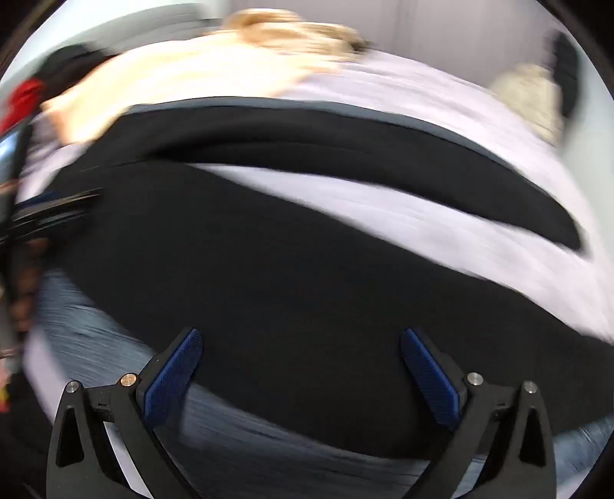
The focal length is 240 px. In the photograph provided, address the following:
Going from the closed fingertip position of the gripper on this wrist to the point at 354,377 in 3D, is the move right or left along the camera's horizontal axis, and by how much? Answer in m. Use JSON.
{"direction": "right", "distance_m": 0.023}

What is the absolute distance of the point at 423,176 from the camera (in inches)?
6.61

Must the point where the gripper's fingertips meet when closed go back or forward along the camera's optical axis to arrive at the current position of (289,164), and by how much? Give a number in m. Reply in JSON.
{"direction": "forward", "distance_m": 0.046}

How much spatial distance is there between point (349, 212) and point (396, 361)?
9.2cm

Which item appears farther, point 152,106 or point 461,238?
point 152,106

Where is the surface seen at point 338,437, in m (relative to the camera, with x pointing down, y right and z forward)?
(0.078, 0.017, 0.083)

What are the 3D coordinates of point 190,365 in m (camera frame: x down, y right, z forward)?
(0.046, -0.049, 0.089)

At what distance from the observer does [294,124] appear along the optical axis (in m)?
0.194

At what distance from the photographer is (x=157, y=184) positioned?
158 mm

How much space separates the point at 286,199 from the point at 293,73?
0.359 m

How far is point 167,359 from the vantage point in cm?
7.6

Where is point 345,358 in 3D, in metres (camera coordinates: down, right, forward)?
(0.044, 0.020, 0.101)

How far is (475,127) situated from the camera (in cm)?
30.2

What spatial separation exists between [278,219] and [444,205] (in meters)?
0.127

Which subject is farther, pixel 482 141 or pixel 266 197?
pixel 482 141

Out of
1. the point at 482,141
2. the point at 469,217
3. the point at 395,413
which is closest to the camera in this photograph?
the point at 395,413

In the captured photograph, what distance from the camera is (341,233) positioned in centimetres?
13.6

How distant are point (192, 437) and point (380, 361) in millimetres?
99

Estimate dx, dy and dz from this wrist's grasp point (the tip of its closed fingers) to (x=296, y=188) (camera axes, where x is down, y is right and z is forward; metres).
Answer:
(-0.088, -0.004, 0.029)

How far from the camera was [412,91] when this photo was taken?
13.98 inches

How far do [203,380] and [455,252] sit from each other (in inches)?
6.34

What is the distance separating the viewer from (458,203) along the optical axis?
156 millimetres

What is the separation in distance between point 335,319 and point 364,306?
0.016 m

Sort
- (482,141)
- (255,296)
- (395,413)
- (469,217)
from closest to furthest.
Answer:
1. (395,413)
2. (255,296)
3. (469,217)
4. (482,141)

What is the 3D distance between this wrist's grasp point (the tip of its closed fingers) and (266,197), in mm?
85

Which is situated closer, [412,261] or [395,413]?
[395,413]

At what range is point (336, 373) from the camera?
0.321 ft
